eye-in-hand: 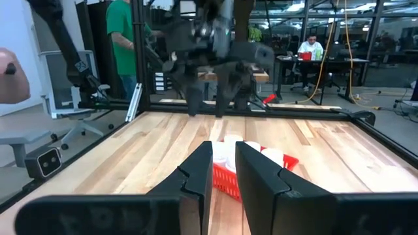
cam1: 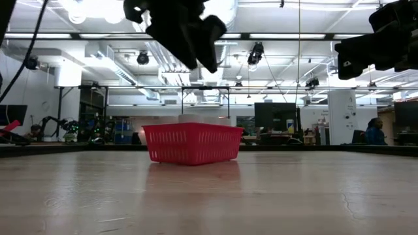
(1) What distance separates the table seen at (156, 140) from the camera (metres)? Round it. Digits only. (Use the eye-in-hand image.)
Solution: 0.6
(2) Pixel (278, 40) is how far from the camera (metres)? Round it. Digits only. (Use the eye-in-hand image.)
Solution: 3.9
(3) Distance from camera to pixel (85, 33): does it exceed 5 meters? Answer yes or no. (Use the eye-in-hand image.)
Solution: no
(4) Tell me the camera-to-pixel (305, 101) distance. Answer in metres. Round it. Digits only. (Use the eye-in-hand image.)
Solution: 3.4
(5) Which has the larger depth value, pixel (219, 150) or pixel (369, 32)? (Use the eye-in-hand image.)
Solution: pixel (369, 32)
